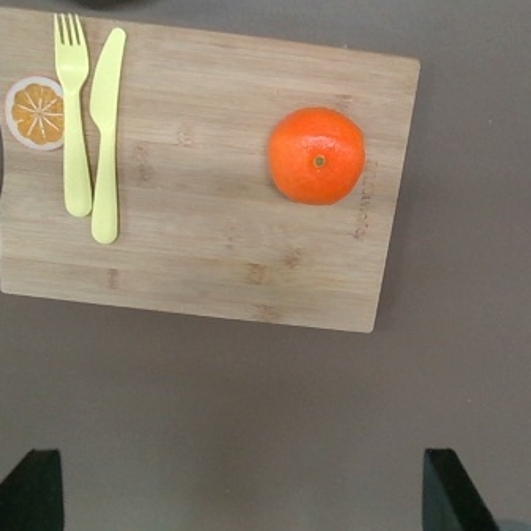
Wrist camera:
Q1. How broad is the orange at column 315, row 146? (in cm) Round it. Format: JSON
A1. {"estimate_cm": 7}

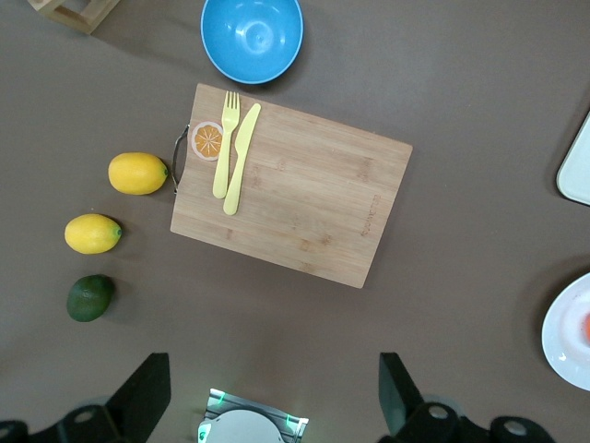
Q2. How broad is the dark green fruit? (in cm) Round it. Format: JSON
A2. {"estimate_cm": 6}

